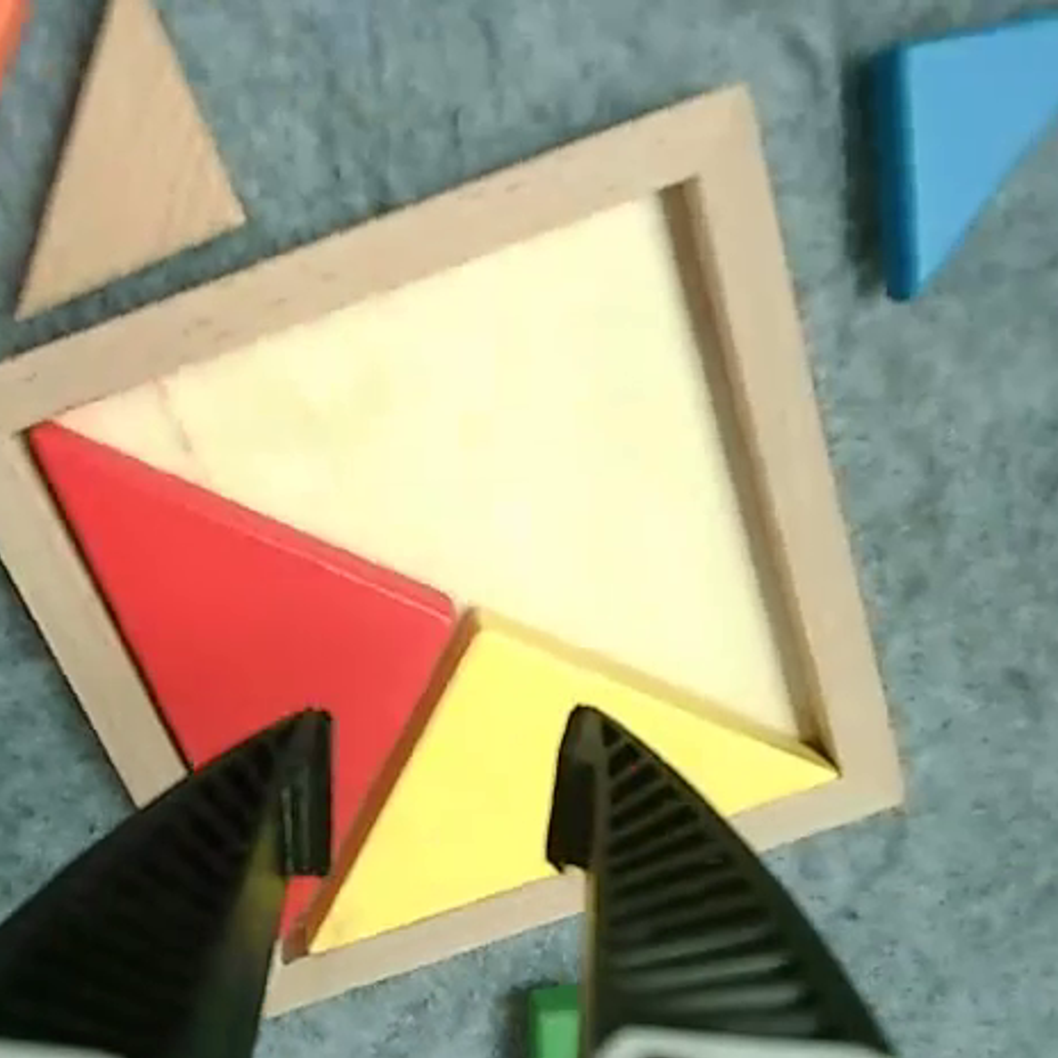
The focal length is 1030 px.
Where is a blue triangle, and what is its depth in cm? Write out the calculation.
Location: (981, 117)
Opposite edges: (873, 55), (1015, 162)
Span in pixels = sqrt((1015 - 873)^2 + (162 - 55)^2) = 178 px
True span ≈ 2.5 cm
Depth = focal length * true span / span in pixels = 1030 * 2.5 / 178 = 14.5 cm
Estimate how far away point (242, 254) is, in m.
0.148
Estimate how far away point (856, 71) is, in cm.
14.5
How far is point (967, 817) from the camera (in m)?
0.189
